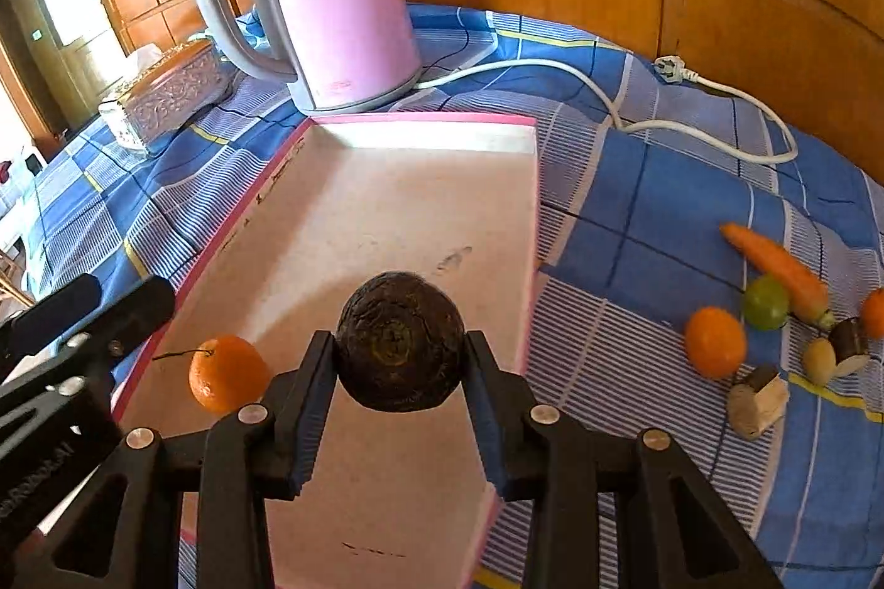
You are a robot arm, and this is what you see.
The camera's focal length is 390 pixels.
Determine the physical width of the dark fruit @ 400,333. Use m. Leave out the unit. 0.038
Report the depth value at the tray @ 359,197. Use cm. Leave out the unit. 27.3
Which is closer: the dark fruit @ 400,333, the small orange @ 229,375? dark fruit
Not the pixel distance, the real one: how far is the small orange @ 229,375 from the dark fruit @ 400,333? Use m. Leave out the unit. 0.099
